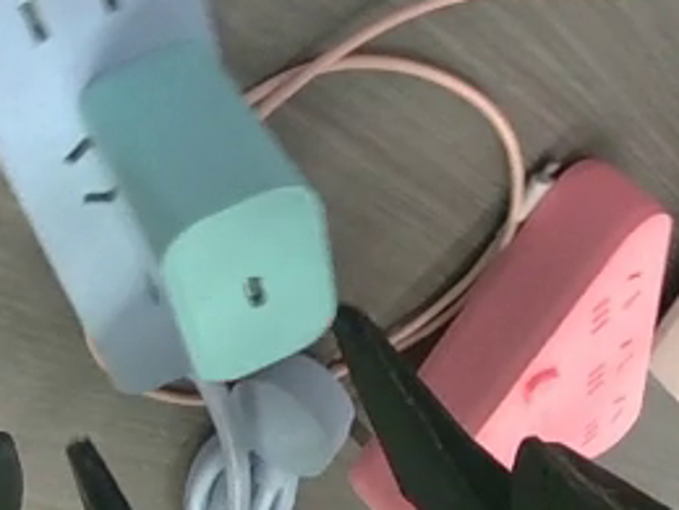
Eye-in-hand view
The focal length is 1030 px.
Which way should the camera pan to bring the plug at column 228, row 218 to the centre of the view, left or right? left
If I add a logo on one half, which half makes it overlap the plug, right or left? left
